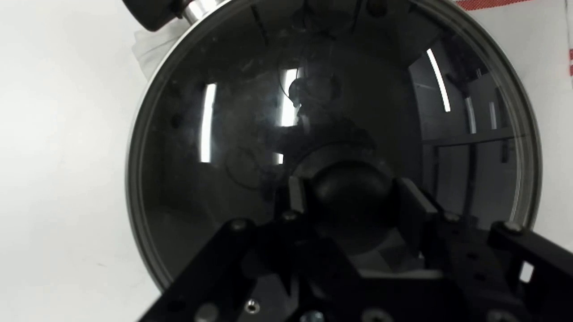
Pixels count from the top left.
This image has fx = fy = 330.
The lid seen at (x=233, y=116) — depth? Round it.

I'd say 0.21 metres.

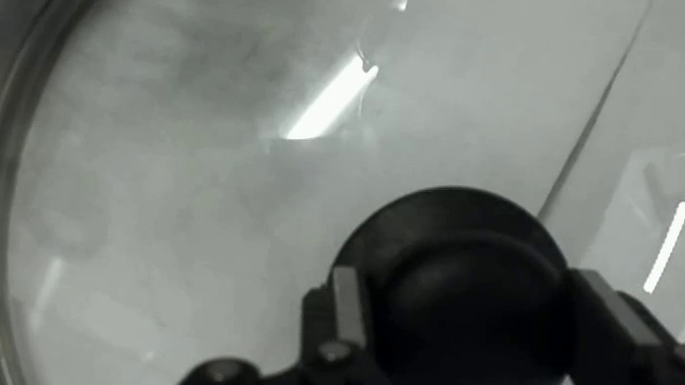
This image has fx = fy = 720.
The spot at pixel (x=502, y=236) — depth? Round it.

I'd say 0.16 metres.

